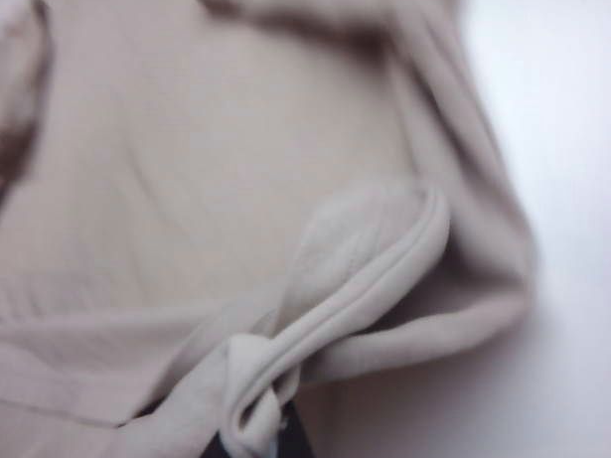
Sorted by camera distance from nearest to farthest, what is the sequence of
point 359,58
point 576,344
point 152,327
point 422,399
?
point 576,344, point 422,399, point 359,58, point 152,327

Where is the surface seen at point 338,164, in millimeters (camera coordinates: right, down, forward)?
(15, -29, 203)

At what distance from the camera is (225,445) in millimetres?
79

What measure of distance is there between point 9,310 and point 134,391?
0.634ft

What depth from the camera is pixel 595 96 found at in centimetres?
14.5

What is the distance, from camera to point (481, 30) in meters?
0.170

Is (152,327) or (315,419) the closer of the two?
(315,419)

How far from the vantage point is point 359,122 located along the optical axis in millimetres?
199

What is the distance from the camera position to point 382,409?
17.6 cm

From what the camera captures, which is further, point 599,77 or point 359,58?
point 359,58

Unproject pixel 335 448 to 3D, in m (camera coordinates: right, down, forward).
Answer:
(0.012, 0.089, 0.185)

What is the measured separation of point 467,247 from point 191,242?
15.6cm

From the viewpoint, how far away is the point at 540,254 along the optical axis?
15.0 cm

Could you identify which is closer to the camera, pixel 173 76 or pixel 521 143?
pixel 521 143

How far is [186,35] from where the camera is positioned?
0.285 meters

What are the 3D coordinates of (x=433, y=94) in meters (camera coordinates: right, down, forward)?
(0.050, -0.053, 0.177)

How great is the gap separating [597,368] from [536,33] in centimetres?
11.2

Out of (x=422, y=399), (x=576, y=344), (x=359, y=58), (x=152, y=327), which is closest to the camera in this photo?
(x=576, y=344)

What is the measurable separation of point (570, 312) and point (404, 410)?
2.69 inches

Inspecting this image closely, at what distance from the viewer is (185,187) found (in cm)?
26.7

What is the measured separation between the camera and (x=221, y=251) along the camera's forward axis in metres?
0.241

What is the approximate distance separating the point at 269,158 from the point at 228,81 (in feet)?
0.197

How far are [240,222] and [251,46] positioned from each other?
9.7cm
